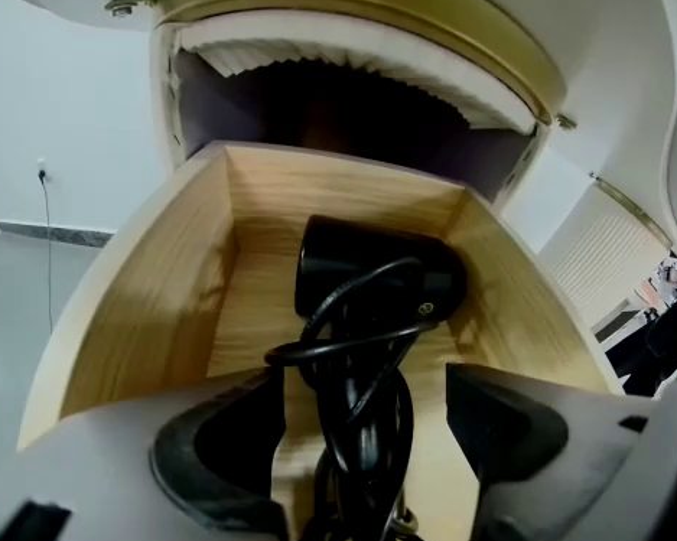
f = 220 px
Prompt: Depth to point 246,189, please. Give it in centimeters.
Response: 16.3 centimeters.

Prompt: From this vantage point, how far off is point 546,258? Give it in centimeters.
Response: Approximately 43.0 centimeters.

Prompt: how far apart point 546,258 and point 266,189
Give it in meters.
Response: The distance is about 0.670 meters.

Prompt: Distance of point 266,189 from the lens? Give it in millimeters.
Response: Maybe 164 millimeters.

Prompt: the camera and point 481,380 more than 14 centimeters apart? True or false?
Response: False.

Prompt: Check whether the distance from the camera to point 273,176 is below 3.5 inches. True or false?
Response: False.

